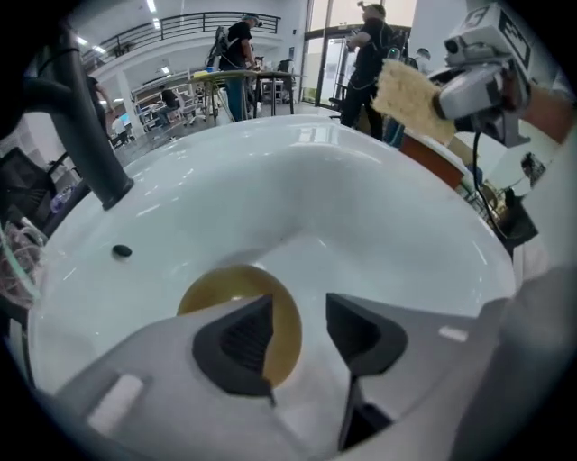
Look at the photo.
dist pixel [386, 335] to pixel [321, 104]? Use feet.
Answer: 17.2 feet.
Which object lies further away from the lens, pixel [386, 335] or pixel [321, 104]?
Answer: Pixel [321, 104].
